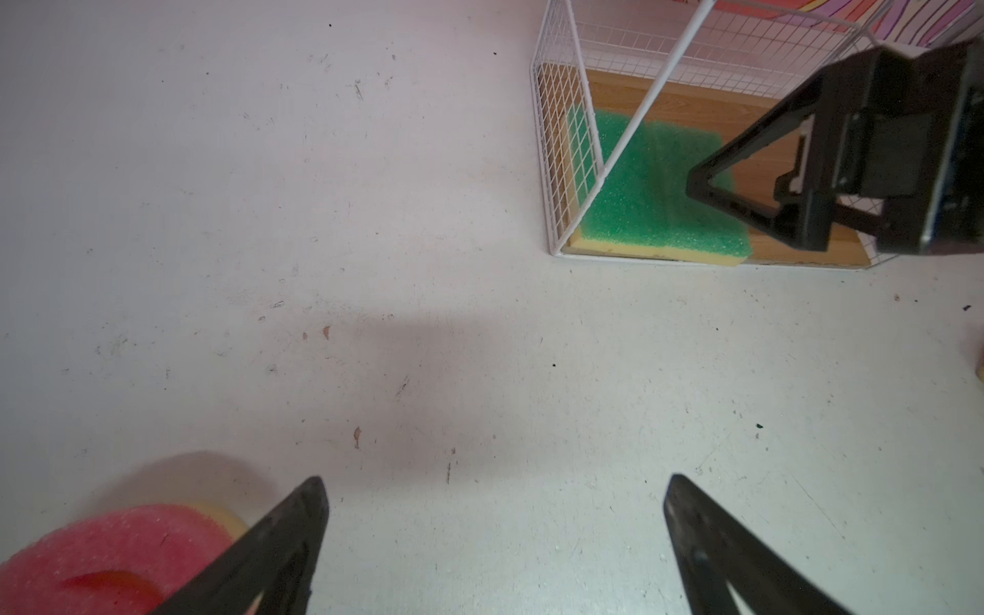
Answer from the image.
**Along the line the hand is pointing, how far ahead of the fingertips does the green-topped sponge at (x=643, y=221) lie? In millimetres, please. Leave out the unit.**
186

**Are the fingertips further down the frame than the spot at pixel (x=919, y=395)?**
yes

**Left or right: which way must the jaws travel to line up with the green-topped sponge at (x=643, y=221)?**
right

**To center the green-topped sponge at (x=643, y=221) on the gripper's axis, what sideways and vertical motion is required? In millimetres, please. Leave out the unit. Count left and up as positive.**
-109, +24

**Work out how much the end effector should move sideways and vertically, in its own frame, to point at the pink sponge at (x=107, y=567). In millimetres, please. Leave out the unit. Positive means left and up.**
+151, -59

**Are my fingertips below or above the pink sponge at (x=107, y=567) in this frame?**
above

